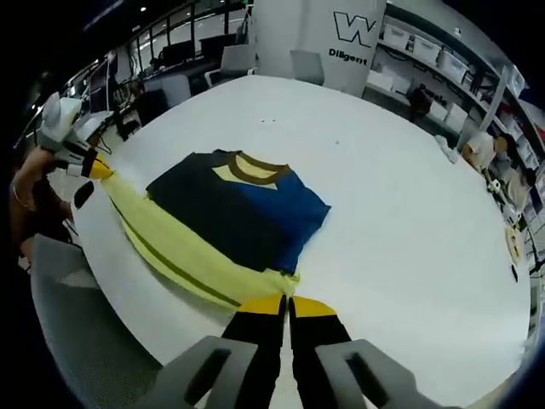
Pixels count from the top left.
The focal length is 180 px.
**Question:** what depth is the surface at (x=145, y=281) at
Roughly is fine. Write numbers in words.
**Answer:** one hundred forty-one millimetres

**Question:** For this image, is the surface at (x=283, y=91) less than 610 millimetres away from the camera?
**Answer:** yep

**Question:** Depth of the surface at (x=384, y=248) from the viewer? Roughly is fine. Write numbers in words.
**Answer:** one hundred sixty-seven millimetres

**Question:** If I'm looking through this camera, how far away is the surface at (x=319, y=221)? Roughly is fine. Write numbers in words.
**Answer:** one hundred seventy-four millimetres

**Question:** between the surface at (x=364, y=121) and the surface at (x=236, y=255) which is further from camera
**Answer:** the surface at (x=364, y=121)

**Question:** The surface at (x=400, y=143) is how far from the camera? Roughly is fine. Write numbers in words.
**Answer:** two hundred ninety-nine millimetres

